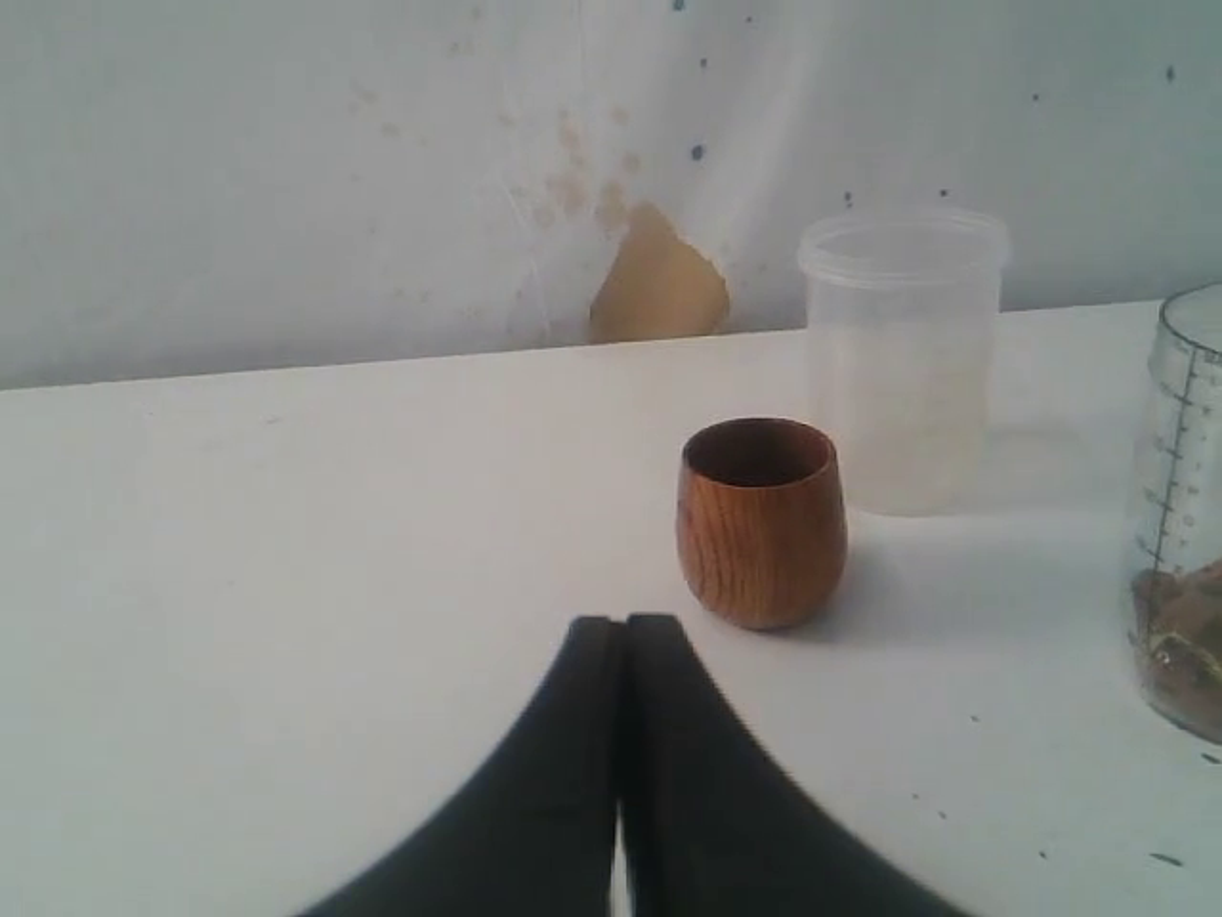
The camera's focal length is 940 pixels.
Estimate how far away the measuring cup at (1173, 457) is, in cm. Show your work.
Physical size ~ 15.5 cm
Opposite edges: (1173, 298), (1173, 719)
Size in the image = 719 - 298 = 421 px
Distance = focal length * physical size / size in the image = 940 * 15.5 / 421 = 34.6 cm
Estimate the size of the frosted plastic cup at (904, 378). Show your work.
Physical size ~ 16.5 cm
Opposite edges: (904, 213), (904, 514)
Size in the image = 514 - 213 = 301 px
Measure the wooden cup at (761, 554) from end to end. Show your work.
Physical size ~ 9.7 cm
Opposite edges: (761, 419), (761, 629)
Size in the image = 629 - 419 = 210 px
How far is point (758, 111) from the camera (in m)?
0.728
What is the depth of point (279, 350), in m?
0.808
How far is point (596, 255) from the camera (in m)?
0.777
